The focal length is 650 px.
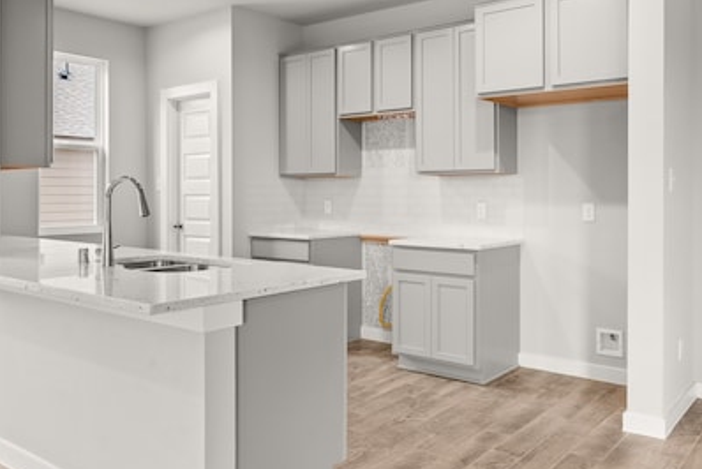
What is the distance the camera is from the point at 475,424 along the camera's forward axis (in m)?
3.47

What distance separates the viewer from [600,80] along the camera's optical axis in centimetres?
358

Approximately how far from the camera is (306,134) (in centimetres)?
542

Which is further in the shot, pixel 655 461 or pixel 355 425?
pixel 355 425

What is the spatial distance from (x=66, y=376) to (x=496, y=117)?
2.94 meters

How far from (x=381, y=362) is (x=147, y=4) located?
10.9ft

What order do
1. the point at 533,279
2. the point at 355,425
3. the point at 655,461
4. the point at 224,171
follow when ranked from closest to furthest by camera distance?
the point at 655,461, the point at 355,425, the point at 533,279, the point at 224,171

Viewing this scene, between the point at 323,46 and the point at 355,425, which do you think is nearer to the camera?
the point at 355,425

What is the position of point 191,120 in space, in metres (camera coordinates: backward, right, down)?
(-5.79, -1.39, -1.00)

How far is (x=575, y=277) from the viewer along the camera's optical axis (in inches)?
168

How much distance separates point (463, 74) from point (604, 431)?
2.42 m

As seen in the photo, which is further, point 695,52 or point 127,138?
point 127,138

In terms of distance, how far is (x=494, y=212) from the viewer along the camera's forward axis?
466 cm

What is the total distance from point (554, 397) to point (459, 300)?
813 mm

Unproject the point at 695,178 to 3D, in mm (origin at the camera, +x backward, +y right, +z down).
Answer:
(-3681, 2040, -326)

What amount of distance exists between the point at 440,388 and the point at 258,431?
1968mm

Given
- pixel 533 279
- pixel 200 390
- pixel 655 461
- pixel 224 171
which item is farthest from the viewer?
pixel 224 171

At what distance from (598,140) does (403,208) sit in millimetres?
1664

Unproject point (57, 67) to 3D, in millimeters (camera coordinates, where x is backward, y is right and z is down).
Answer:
(-5459, -2379, -1367)

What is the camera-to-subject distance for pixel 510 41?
3.93 meters

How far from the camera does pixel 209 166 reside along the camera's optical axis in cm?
556

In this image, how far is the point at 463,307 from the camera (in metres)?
4.15

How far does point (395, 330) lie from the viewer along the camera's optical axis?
4.58 meters
